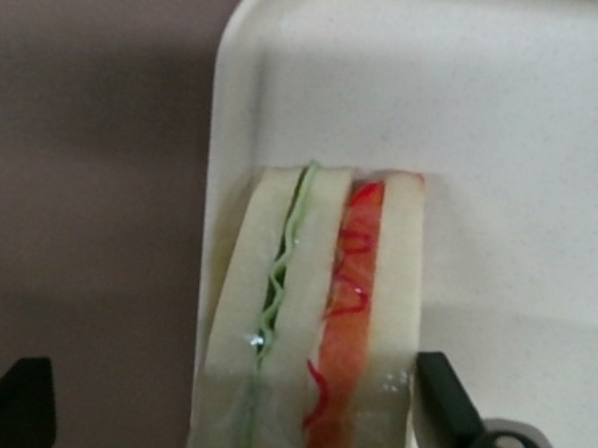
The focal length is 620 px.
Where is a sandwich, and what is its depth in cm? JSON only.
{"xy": [306, 345], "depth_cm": 14.5}
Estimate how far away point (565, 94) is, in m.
0.17
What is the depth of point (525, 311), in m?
0.18
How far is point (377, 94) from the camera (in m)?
0.18
